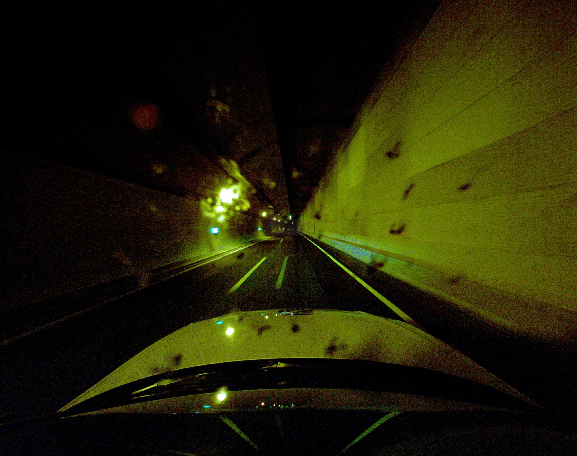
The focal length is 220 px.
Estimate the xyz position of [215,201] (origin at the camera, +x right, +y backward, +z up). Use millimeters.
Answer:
(-5088, -14230, 1665)

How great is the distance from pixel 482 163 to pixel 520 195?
104 centimetres

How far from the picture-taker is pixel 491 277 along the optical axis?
4161 mm

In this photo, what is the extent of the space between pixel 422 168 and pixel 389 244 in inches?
131

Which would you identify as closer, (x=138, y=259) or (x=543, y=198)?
(x=543, y=198)

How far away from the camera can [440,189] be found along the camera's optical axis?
18.4ft

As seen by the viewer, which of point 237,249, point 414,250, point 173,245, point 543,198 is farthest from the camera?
point 237,249

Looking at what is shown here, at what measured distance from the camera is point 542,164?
3.29 m

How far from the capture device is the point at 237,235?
20.9 metres

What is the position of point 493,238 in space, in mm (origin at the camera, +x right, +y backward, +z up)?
(3849, -4137, -219)

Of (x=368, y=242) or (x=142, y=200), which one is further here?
(x=368, y=242)

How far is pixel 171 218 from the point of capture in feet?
32.4

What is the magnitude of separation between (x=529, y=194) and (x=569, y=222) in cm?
70

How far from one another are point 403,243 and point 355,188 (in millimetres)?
6596

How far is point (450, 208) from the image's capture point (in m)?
5.27

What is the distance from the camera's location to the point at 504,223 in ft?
12.8

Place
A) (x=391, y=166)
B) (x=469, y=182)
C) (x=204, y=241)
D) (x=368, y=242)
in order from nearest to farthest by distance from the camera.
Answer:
(x=469, y=182) → (x=391, y=166) → (x=368, y=242) → (x=204, y=241)

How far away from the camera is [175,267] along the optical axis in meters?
8.24

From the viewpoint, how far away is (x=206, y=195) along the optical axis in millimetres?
12821

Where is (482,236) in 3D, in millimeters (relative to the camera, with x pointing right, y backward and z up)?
(3839, -4373, -196)

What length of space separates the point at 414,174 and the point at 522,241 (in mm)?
3730

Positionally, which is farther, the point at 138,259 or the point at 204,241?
the point at 204,241

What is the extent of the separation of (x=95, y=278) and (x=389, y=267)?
8416 millimetres
